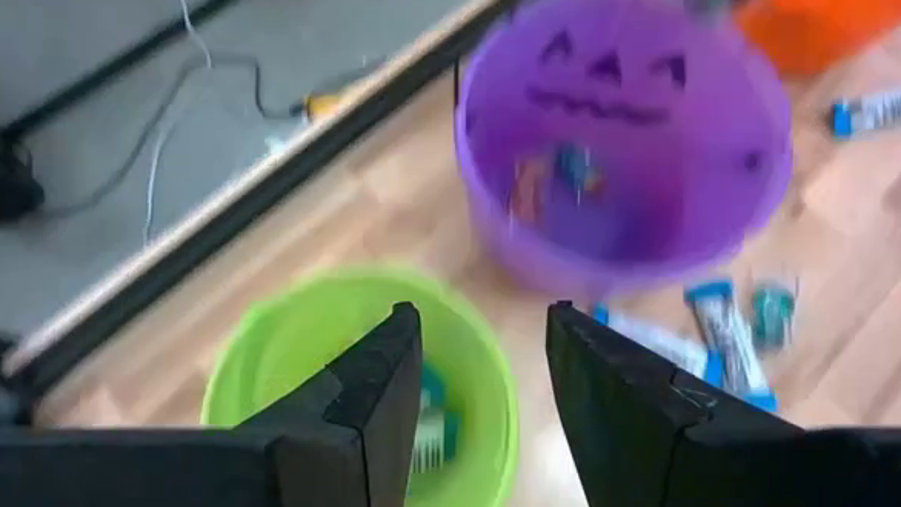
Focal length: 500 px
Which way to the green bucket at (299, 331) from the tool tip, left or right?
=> left
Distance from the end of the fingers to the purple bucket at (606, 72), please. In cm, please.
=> 29.0 centimeters
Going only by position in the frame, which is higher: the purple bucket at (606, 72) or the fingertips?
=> the purple bucket at (606, 72)
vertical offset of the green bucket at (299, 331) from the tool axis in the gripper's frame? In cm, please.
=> 8.8 centimeters down
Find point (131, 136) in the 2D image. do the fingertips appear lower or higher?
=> lower
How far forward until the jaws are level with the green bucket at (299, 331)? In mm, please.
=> 146 millimeters
